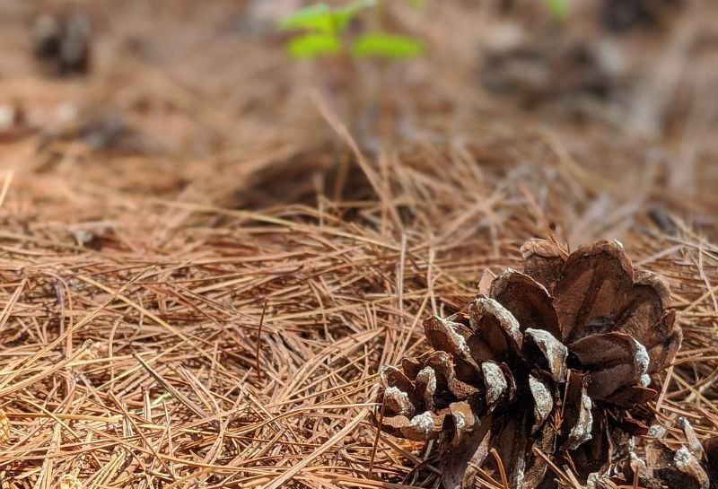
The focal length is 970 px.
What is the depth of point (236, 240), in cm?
43.2
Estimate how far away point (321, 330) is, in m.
0.385
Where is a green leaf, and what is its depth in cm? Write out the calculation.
Position in the image: (386, 46)
Opposite edges: (352, 45), (423, 48)
Apparent size = √((423 − 352)² + (48 − 45)²) = 71 px
Actual size ≈ 3.8 cm
Depth = focal length × actual size / apparent size = 970 × 3.8 / 71 = 51.9 cm
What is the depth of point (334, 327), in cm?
38.3
